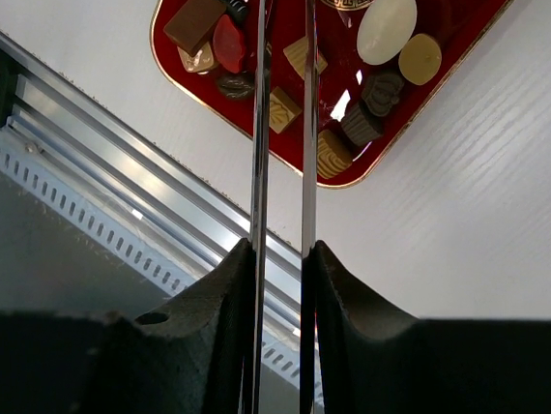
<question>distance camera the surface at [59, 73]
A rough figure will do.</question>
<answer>12 in</answer>
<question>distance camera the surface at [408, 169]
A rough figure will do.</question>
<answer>10 in</answer>
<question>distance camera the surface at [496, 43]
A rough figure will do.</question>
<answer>8 in</answer>
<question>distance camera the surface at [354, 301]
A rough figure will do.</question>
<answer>3 in</answer>
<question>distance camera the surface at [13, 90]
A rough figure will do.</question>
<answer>13 in</answer>
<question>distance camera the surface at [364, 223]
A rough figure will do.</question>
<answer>11 in</answer>
